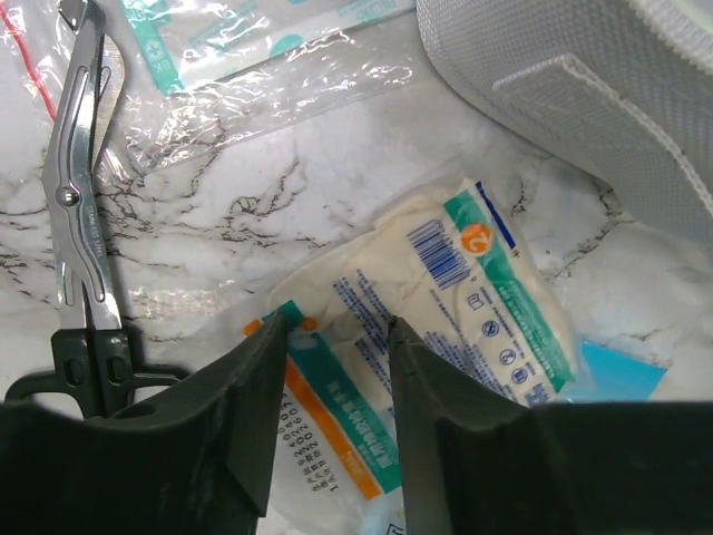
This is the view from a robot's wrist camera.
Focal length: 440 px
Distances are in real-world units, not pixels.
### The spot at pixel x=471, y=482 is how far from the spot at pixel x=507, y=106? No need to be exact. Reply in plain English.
Looks like 10cm.

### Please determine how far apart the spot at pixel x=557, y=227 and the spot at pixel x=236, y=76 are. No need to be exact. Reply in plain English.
They're about 12cm apart.

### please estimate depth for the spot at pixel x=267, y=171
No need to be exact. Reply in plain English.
Estimated at 14cm.

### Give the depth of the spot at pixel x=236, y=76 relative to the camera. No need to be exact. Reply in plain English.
The spot at pixel x=236, y=76 sits about 13cm away.

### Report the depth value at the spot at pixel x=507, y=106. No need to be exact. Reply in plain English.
12cm from the camera.

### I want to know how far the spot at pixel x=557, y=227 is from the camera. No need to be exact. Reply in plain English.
Close to 16cm.

